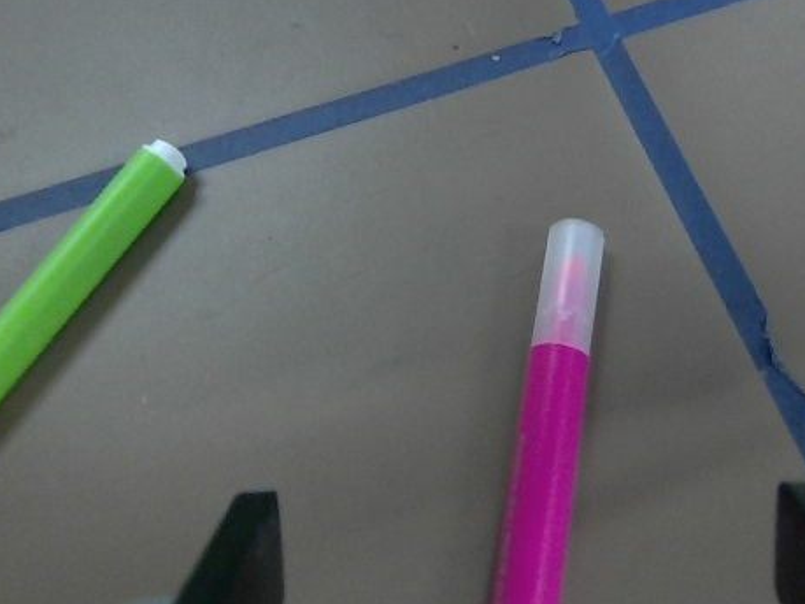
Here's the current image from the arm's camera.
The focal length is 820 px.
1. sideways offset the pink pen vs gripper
Right 0.7 centimetres
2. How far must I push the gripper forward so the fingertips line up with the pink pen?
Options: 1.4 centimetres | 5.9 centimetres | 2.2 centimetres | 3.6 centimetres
3.6 centimetres
